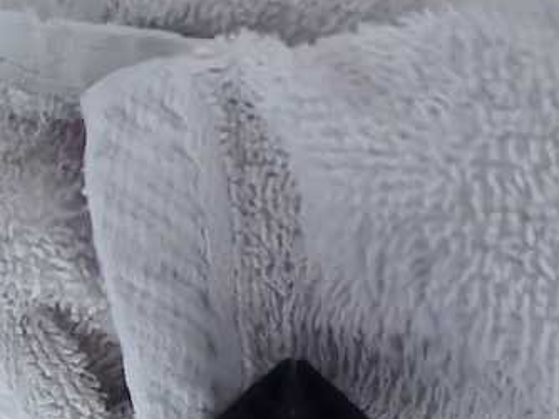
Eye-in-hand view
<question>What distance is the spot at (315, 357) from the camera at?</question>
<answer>Approximately 13.8 cm</answer>
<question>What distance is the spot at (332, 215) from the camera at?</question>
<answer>Approximately 13.5 cm</answer>
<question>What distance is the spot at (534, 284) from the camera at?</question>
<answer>Approximately 13.5 cm</answer>
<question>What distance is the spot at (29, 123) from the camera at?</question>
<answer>Approximately 13.6 cm</answer>
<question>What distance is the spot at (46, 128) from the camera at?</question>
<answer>Approximately 13.7 cm</answer>
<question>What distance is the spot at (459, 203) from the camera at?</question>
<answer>Approximately 13.4 cm</answer>
